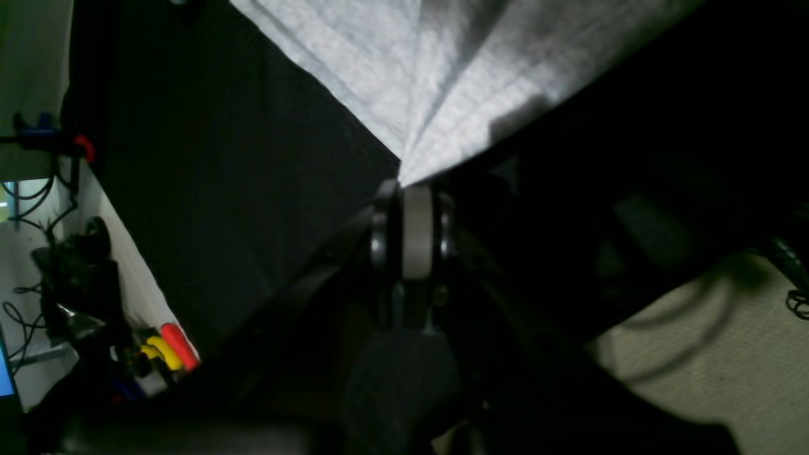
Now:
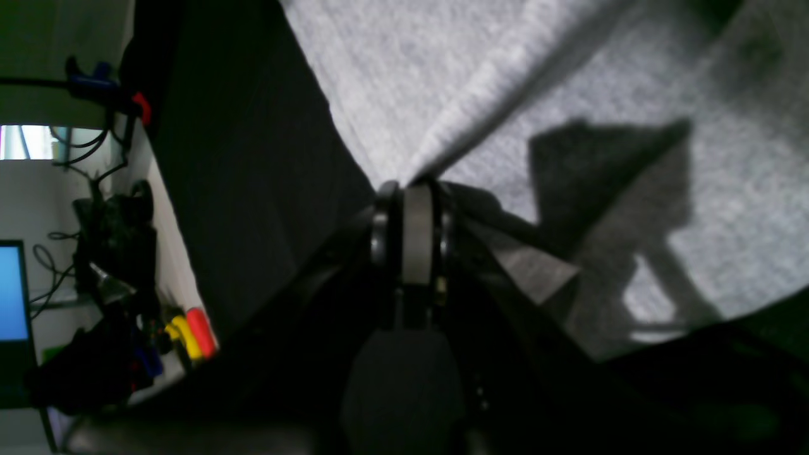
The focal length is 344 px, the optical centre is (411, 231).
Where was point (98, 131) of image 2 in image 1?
[45, 180]
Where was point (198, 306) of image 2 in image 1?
[171, 321]
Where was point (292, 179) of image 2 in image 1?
[240, 182]
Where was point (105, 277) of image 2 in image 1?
[73, 315]
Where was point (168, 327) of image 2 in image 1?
[144, 348]
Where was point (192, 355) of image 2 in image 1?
[173, 368]
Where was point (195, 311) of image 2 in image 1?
[169, 326]
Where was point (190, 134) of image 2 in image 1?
[139, 163]
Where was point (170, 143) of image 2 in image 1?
[119, 176]
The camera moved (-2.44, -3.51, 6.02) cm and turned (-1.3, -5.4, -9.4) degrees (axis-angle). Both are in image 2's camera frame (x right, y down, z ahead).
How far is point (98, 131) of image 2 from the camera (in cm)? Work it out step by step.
Match in image 1: (45, 180)
Lens distortion: too large to triangulate
Estimated depth ≈ 69.7 cm
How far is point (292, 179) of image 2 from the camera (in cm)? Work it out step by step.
Match in image 1: (240, 182)
Lens distortion: small
Corrected for the turn = (240, 182) rotated by (1.3, 5.4, 9.4) degrees = (288, 152)
Parallax in y = 152 − 179 = -27 px
Pixels from centre = 152 − 231 = -79 px
Depth = (focal length × move down − pixels from centre × move ahead) / parallax = (344 × (-3.51) − (-79) × 6.02) / (-27) = (-1207.44 − (-475.58)) / (-27) = -731.86 / (-27) = 27.1 cm
